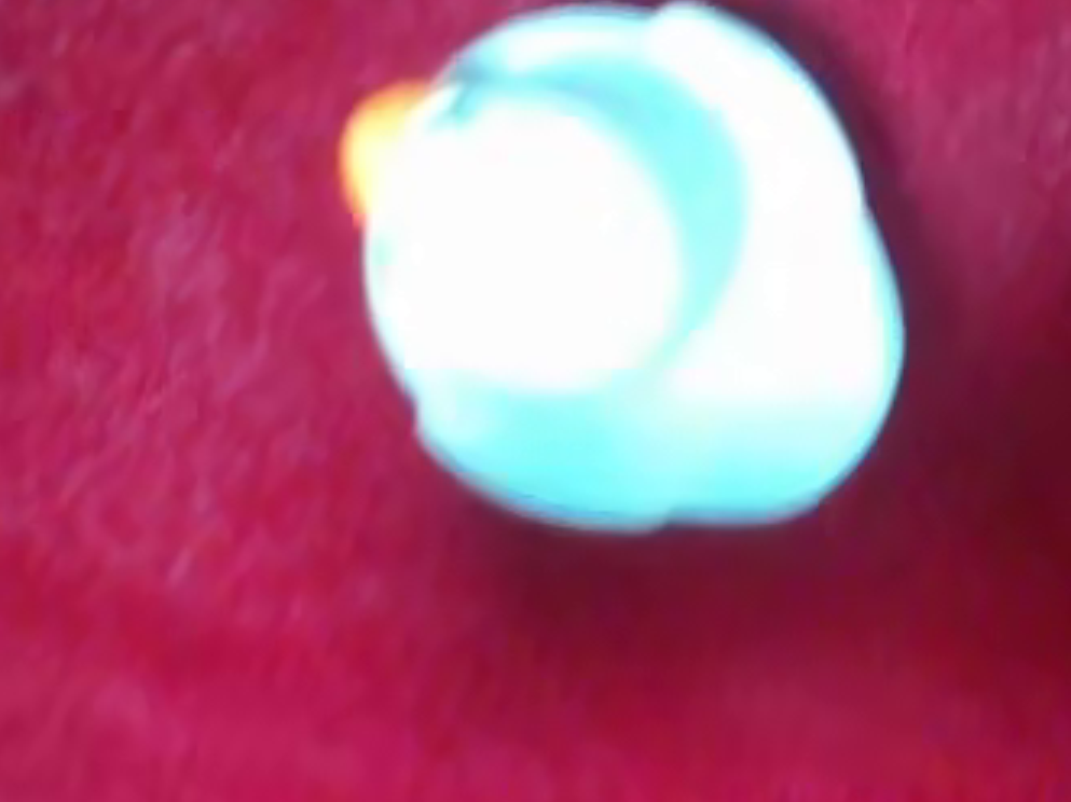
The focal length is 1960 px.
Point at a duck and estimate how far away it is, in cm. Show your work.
Location: (629, 282)
Edges: (574, 6), (675, 523)
Size in the image = √((675 - 574)² + (523 - 6)²) = 527 px
True size ≈ 4.8 cm
Distance from the camera = focal length × true size / size in the image = 1960 × 4.8 / 527 = 17.9 cm
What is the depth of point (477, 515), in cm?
20.2
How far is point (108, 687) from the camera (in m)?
0.206
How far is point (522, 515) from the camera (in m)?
0.202
